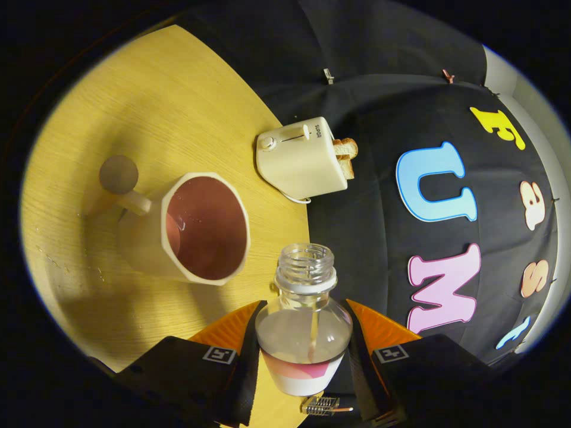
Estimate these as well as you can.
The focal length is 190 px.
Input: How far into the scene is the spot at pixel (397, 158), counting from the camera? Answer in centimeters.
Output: 58.9 centimetres
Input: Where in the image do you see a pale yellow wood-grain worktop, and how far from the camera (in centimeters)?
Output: (159, 119), 18.4 centimetres
